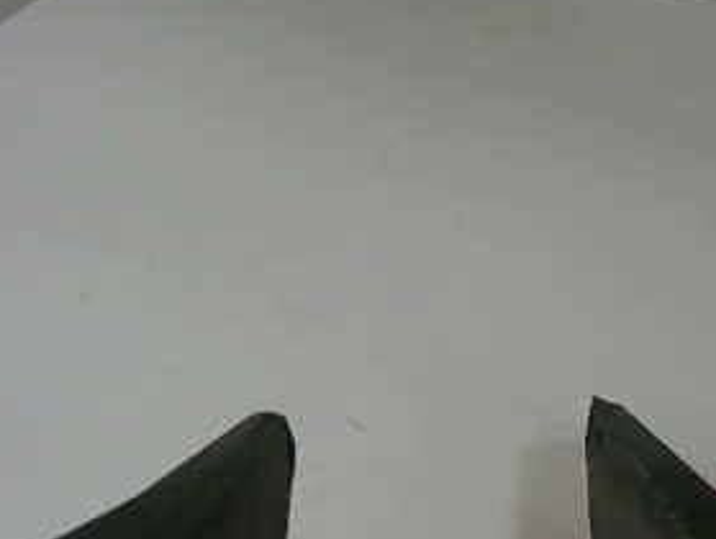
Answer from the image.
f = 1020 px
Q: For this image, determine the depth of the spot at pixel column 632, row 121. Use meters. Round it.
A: 0.43 meters.
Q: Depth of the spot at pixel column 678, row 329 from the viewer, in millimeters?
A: 350 millimeters.
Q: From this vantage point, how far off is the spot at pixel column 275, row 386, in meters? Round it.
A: 0.38 meters.
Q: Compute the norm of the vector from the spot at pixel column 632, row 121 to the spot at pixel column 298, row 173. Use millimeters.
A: 150 millimeters.
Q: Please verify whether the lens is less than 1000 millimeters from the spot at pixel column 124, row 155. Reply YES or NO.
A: YES.
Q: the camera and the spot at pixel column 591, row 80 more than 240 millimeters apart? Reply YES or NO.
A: YES.
